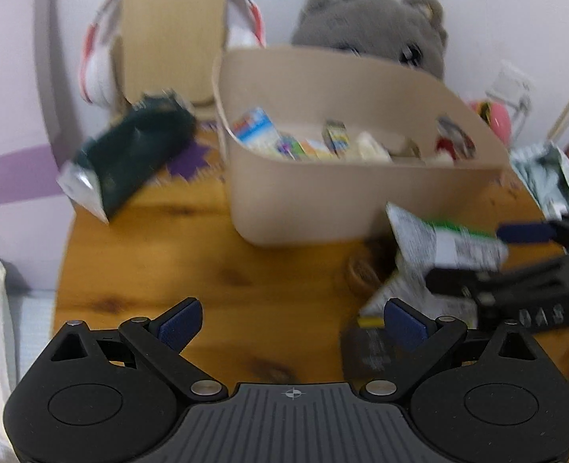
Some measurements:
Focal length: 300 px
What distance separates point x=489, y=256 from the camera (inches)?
7.3
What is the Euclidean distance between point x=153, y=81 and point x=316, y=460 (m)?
0.432
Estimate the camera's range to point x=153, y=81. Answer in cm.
34.3
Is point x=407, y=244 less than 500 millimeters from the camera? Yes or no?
Yes
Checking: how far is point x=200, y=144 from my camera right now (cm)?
36.8
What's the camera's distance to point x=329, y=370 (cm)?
22.4
